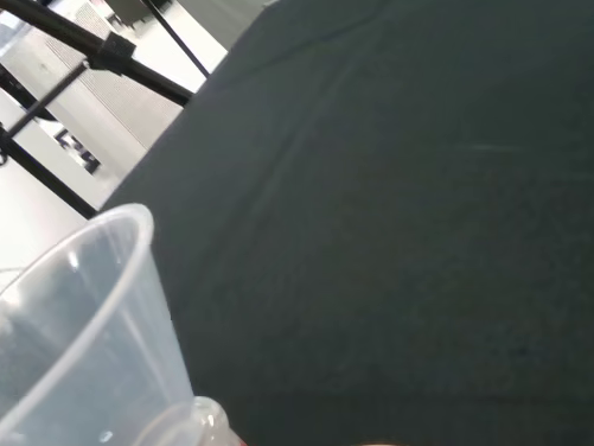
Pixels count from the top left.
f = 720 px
depth difference (pixel (93, 174) farther than pixel (45, 75)): 80 centimetres
pixel (85, 354) distance from viewpoint: 12 centimetres
pixel (205, 13) camera range: 232 centimetres
distance pixel (115, 394) to pixel (222, 224): 33 centimetres
